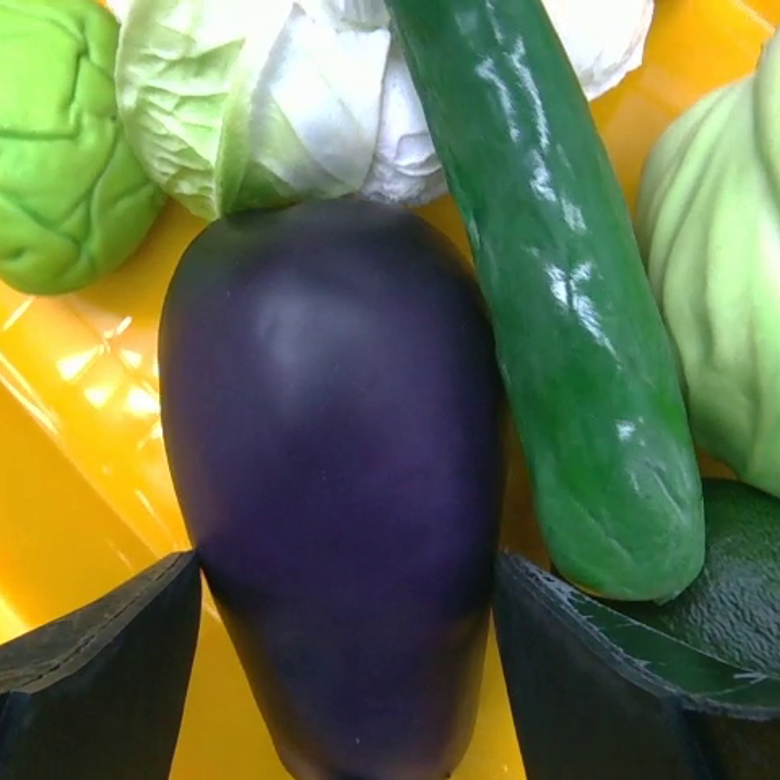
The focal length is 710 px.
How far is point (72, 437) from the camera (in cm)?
20.8
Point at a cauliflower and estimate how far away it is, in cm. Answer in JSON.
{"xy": [306, 98], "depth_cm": 12.8}
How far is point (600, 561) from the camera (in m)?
0.123
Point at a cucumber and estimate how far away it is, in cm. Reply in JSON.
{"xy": [556, 277], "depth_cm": 11.8}
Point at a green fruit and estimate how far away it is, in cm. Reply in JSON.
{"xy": [5, 147], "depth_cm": 14.9}
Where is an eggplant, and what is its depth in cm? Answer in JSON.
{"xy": [330, 441], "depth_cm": 12.1}
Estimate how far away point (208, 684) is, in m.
0.171
